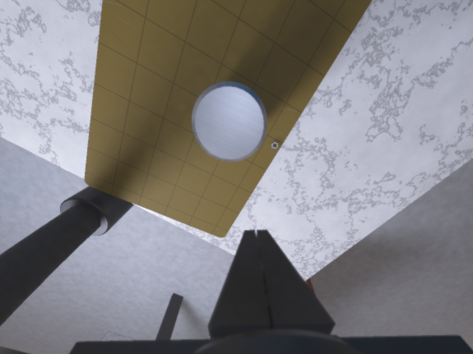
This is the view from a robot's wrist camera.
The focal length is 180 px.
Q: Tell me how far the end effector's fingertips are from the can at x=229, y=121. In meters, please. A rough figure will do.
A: 0.11 m
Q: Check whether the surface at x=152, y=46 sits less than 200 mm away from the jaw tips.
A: no
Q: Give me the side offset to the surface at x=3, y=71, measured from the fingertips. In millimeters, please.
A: 337 mm to the left
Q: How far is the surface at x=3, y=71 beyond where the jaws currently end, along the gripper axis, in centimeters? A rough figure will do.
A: 22 cm
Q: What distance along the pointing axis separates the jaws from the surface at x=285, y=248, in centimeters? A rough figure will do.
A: 19 cm
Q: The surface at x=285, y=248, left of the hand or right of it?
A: right
